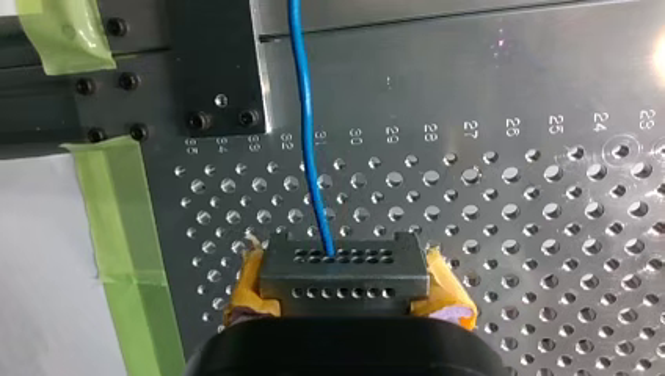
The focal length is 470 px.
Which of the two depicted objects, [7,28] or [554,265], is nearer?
[554,265]

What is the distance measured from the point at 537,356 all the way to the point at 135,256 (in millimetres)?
258

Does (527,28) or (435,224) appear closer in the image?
(527,28)

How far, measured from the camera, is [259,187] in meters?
0.283

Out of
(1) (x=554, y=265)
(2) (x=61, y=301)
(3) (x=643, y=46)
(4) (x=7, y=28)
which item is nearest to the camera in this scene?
(3) (x=643, y=46)

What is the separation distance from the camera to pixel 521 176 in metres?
0.244

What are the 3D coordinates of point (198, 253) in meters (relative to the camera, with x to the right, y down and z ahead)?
(-0.087, 0.033, 0.303)

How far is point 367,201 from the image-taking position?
26.7 centimetres

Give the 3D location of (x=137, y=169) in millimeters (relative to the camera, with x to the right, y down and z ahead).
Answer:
(-123, -20, 294)

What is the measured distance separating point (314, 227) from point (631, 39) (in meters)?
0.184

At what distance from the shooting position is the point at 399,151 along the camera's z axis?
254 mm

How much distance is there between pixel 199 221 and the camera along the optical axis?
0.296 meters

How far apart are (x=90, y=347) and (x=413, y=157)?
27.5 cm

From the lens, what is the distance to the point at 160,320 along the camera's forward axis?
32.7 cm

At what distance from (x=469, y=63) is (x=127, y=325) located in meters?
0.282

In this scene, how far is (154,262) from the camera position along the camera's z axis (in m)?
0.313

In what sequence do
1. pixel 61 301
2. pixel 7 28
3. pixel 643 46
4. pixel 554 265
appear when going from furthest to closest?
pixel 61 301 > pixel 7 28 > pixel 554 265 > pixel 643 46

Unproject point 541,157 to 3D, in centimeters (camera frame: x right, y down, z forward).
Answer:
(10.5, -2.2, 23.9)

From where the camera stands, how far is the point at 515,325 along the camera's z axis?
0.269m

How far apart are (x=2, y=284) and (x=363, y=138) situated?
11.59 inches

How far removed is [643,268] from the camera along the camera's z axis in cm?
24.5

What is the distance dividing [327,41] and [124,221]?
176 millimetres
